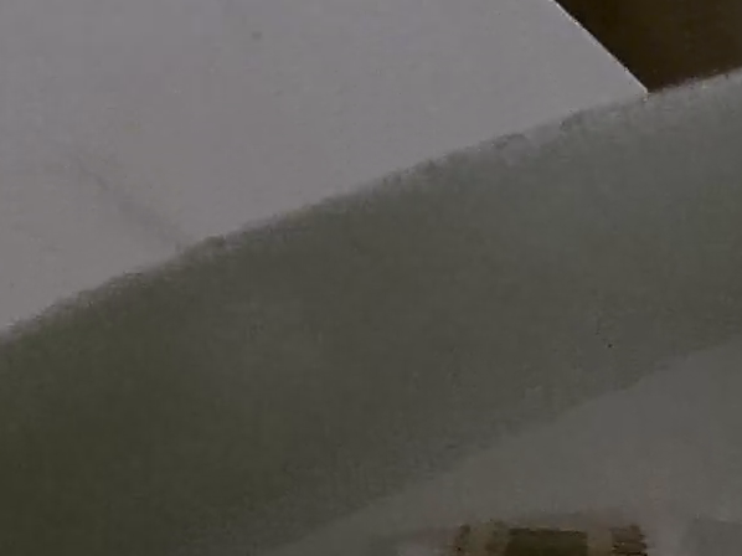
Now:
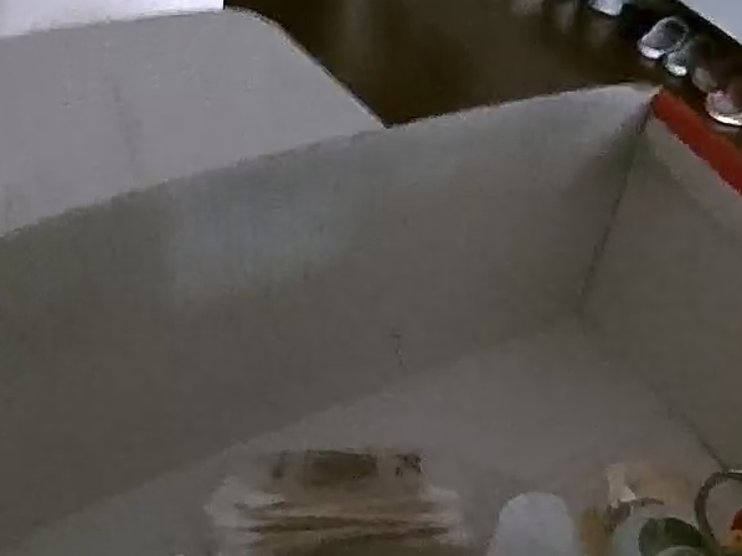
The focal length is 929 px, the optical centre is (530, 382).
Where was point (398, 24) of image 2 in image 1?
out of view
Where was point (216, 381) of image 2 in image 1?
[372, 434]
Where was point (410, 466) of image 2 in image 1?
out of view
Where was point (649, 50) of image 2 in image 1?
out of view
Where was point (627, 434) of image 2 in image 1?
out of view
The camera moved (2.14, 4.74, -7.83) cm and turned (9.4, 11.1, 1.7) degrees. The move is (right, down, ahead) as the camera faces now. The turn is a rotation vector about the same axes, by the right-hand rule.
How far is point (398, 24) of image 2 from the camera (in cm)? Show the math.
Same point in image 1: out of view, so can't triangulate
Estimated depth ≈ 207.1 cm
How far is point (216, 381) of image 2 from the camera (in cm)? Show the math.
Same point in image 1: (372, 434)
Lens distortion: too large to triangulate
Estimated depth ≈ 27.3 cm
